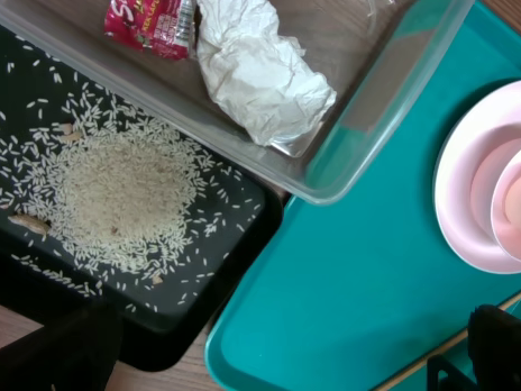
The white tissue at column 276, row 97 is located 19.1 cm from the end effector's fingertips.
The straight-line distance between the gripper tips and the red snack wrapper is 24.8 cm.
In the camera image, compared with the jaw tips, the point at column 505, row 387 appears lower.
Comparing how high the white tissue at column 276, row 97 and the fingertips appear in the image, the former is higher.
